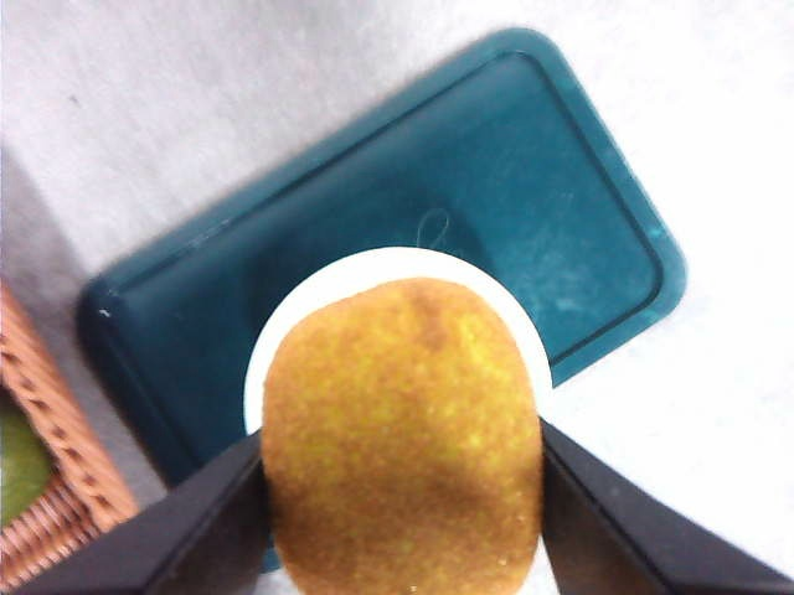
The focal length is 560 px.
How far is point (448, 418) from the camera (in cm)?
9.7
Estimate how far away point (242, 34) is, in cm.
28.6
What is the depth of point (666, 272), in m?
0.29
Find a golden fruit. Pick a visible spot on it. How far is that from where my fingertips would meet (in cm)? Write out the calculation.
Where the fingertips would meet: at (410, 433), depth ≈ 12.3 cm
Golden fruit: at (405, 435), depth ≈ 9.7 cm
Ahead = object depth - fingertip depth = 9.7 - 12.3 = -2.6 cm
Right of the fingertips ≈ -0.1 cm
Down from the fingertips ≈ -0.6 cm
Straight-line distance = √(ahead² + right² + down²) = √((-2.6)² + (-0.1)² + (-0.6)²) = 2.7 cm
